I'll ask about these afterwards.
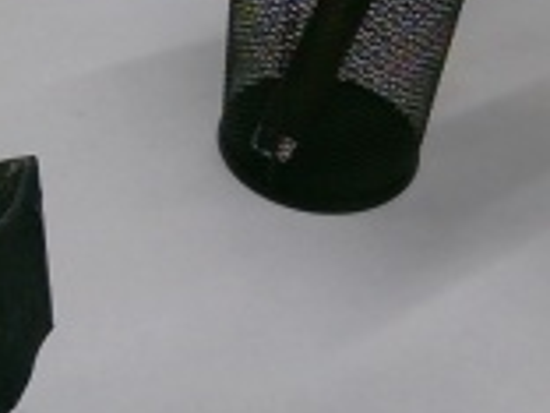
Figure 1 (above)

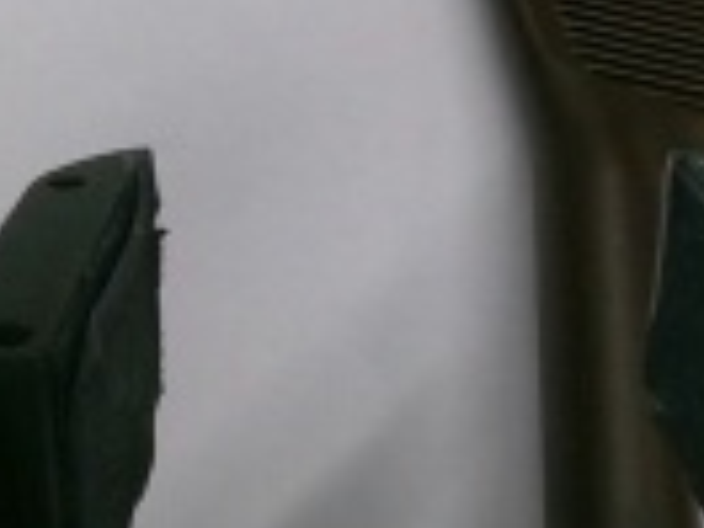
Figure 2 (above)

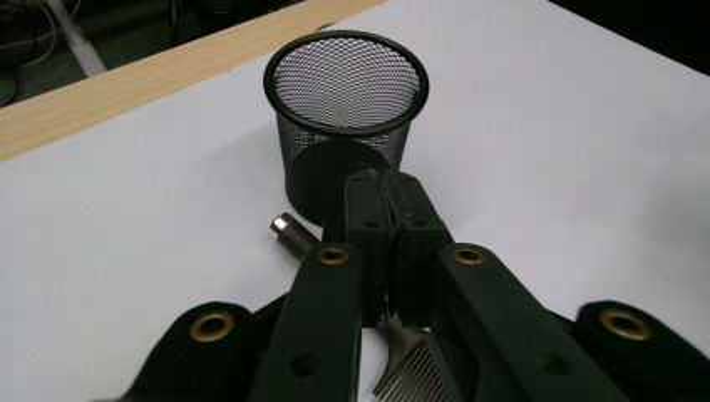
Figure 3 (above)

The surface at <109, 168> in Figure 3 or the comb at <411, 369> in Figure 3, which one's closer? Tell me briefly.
The comb at <411, 369> in Figure 3 is closer to the camera.
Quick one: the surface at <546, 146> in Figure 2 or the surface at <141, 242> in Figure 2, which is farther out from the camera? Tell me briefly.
The surface at <546, 146> in Figure 2 is farther.
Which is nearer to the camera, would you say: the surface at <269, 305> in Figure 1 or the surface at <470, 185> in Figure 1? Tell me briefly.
The surface at <269, 305> in Figure 1 is closer.
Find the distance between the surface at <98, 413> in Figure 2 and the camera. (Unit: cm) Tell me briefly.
Approximately 8.4 cm.
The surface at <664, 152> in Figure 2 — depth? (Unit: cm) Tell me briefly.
Estimated at 17.1 cm.
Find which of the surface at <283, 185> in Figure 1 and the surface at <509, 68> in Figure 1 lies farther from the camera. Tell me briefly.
Farther: the surface at <509, 68> in Figure 1
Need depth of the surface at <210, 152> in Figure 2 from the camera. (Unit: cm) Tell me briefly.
It's about 16.6 cm away.
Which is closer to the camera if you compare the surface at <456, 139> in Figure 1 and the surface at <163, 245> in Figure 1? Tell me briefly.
That's the surface at <163, 245> in Figure 1.
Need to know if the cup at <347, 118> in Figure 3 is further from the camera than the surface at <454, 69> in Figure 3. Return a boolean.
False
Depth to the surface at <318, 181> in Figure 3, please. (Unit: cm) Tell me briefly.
21.6 cm or so.
